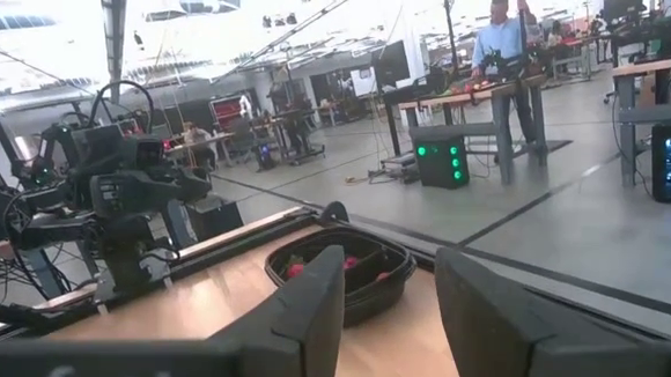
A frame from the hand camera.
the black tupperware distance along gripper axis - 367 millimeters
